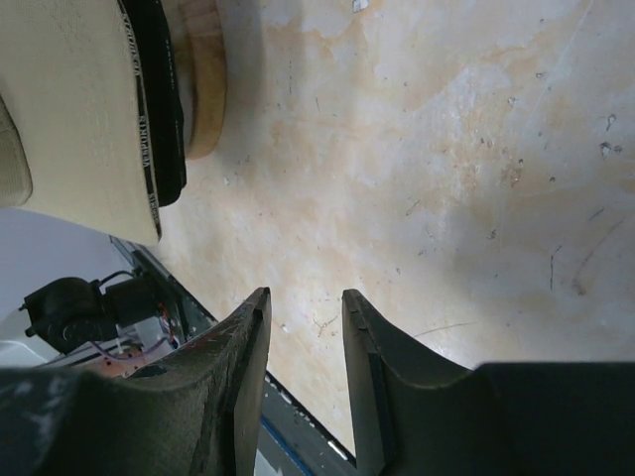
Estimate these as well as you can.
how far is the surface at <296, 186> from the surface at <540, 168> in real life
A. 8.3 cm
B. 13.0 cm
B
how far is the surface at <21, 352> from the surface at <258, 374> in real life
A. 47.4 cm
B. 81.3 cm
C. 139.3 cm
A
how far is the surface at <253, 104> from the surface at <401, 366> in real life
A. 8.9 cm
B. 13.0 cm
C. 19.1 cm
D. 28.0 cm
C
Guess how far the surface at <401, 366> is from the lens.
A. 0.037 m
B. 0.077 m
B
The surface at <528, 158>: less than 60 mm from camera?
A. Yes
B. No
B
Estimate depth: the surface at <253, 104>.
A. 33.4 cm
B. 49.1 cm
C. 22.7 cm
C
